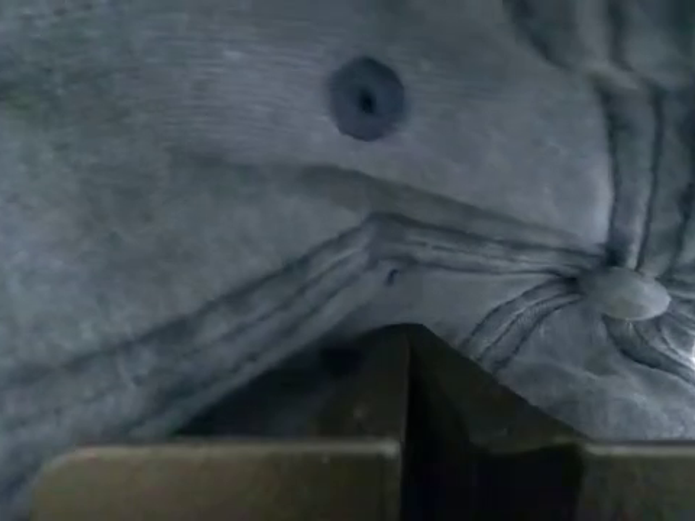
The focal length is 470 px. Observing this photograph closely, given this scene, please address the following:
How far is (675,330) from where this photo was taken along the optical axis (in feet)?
0.420

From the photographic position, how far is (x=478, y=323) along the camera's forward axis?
11.0cm

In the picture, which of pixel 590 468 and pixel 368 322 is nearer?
pixel 590 468

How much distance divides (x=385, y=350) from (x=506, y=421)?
0.029 meters

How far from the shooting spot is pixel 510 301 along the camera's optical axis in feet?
0.368

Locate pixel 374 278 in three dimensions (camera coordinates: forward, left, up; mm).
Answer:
(103, -6, -4)

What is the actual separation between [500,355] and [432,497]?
4.2cm

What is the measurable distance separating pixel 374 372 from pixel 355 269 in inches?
1.12

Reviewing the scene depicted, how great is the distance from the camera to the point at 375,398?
0.069m

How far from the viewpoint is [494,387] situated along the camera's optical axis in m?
0.072

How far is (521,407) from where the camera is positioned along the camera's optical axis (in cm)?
6.6

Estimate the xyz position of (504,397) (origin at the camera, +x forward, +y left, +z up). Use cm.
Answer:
(6.9, -2.3, -2.0)

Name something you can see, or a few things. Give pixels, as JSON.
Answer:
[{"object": "top button", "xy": [624, 293]}]

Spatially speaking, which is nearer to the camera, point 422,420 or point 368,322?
point 422,420

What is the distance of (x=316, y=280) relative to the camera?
9.8 cm

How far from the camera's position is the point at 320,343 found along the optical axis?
0.100 metres

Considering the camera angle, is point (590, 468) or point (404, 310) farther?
point (404, 310)

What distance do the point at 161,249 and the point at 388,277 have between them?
48 millimetres
